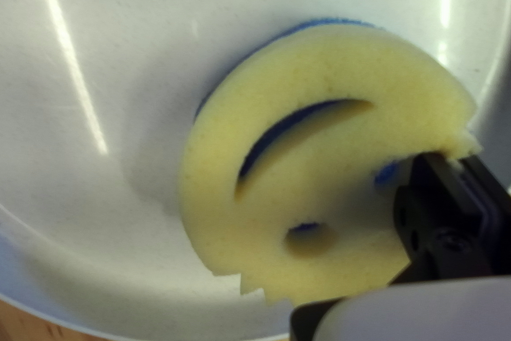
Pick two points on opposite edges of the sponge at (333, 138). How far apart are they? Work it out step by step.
Actual span ≈ 10.1 cm
Opposite edges: (241, 286), (397, 36)
Apparent span = sqrt((397 - 241)^2 + (286 - 36)^2) = 295 px
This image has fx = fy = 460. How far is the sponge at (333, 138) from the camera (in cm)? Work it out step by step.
Depth = focal length * actual span / apparent span = 460 * 10.1 / 295 = 15.7 cm
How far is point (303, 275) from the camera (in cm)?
17.1
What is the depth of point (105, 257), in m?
0.200
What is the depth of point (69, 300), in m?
0.192
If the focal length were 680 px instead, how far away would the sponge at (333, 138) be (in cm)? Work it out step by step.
Depth = focal length * actual span / apparent span = 680 * 10.1 / 295 = 23.3 cm
